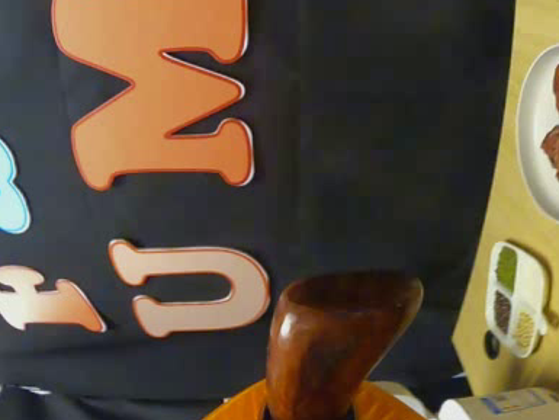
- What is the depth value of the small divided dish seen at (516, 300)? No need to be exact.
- 60 cm
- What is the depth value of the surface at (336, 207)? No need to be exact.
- 77 cm
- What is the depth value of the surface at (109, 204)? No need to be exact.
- 74 cm
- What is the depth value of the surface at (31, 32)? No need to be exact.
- 58 cm
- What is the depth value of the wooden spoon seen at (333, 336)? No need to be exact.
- 9 cm
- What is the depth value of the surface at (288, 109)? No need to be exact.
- 67 cm
